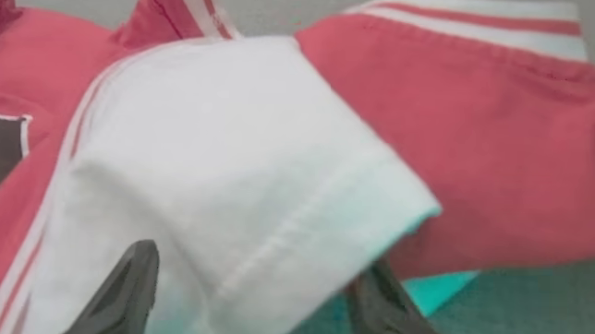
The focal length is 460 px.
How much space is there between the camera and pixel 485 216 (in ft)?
0.335

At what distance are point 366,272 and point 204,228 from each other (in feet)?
0.115

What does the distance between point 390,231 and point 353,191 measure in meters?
0.011

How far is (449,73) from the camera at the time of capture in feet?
0.396

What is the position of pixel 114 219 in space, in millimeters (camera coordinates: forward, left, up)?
(107, 45, -13)

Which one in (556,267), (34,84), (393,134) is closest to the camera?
(393,134)

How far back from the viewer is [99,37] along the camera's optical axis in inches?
9.38

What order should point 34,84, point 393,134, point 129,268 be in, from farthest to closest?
point 34,84 > point 393,134 > point 129,268

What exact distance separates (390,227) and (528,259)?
3.6 cm

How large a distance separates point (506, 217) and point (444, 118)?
0.027 metres

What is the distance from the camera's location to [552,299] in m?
0.131

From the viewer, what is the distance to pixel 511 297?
0.131m

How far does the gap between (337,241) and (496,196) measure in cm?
3.7

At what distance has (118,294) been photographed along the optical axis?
0.274 feet

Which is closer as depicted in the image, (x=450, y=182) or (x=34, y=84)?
(x=450, y=182)

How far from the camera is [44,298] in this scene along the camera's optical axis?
0.106m

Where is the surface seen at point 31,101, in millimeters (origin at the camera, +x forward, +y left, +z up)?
(195, 119, 30)

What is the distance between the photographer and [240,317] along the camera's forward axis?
9.6 cm

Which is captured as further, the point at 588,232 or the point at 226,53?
the point at 226,53

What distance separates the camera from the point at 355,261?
0.295 ft

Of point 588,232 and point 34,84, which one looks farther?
point 34,84

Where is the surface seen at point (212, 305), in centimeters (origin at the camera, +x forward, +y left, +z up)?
(9.9, 1.9, -3.1)
